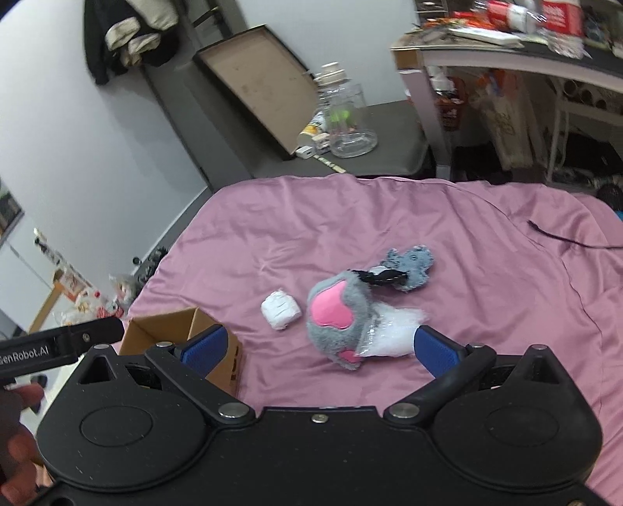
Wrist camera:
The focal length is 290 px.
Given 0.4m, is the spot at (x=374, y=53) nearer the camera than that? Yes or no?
no
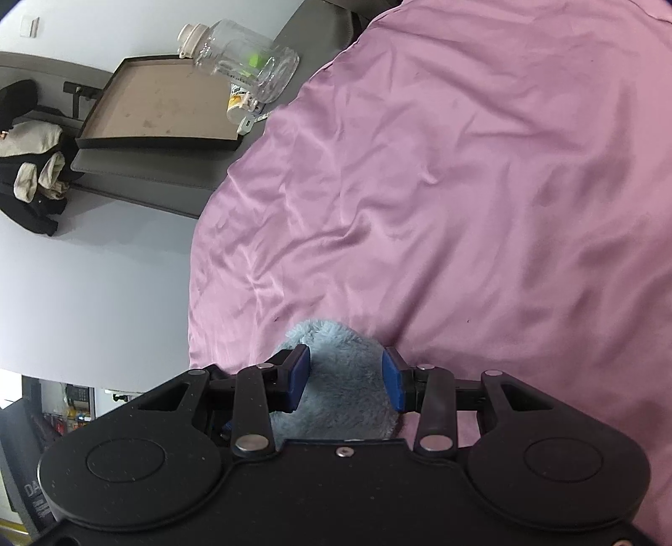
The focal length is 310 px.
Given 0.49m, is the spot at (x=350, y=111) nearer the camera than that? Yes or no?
yes
